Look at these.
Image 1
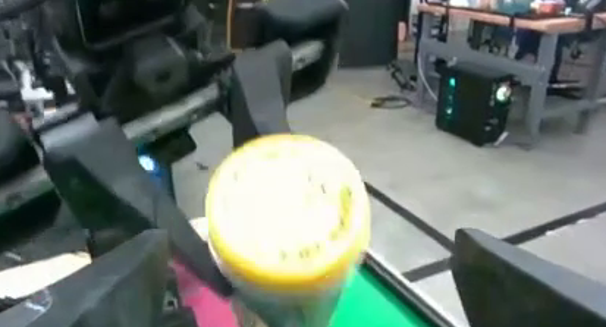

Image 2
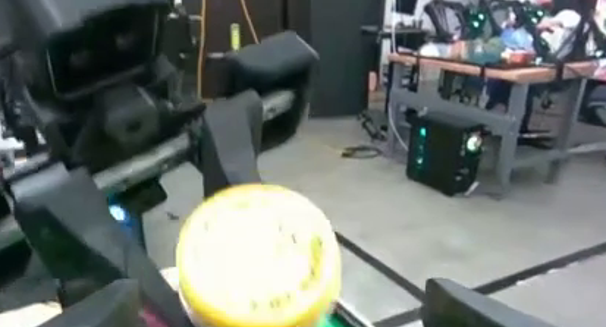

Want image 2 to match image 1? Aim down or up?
down
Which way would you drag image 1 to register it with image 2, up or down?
down
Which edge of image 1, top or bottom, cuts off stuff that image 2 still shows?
top
